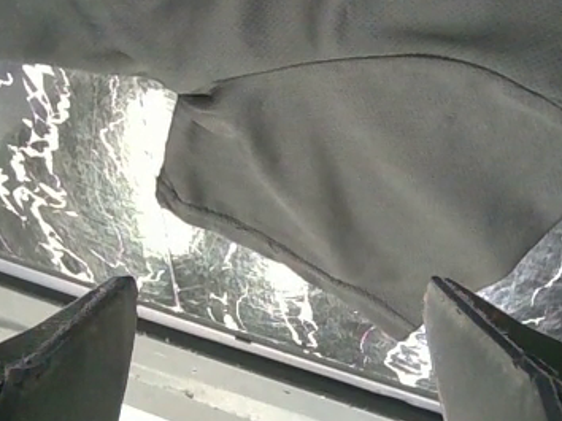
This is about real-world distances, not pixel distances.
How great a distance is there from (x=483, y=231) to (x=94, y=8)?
173 mm

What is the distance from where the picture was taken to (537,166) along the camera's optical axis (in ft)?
0.703

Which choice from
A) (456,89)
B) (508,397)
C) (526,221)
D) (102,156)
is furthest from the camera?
(102,156)

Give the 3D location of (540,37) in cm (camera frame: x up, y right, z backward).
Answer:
(5.1, 7.7, -18.3)

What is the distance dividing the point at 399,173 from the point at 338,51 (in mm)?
55

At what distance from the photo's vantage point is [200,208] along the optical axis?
299 mm

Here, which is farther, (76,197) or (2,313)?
(2,313)

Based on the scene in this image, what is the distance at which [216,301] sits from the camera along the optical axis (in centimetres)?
35.4

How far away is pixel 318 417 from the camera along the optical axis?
405 mm

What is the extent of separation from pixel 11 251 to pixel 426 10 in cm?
31.9

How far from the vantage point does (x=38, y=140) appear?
0.309m

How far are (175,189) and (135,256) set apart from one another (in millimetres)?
73

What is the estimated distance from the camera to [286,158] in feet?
0.837

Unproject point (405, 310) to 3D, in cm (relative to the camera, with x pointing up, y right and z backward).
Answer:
(-4.8, 6.0, -29.7)

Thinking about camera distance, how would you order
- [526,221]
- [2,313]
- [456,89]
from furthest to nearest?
1. [2,313]
2. [526,221]
3. [456,89]

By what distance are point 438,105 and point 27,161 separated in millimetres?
218

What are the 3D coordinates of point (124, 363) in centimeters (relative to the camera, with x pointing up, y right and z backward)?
(-3.4, -3.5, -14.0)

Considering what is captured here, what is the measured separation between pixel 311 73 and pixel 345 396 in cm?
22.8

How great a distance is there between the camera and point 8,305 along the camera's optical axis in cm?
45.9

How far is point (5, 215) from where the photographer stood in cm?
37.2

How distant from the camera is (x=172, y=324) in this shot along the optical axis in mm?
399

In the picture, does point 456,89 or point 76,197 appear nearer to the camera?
point 456,89
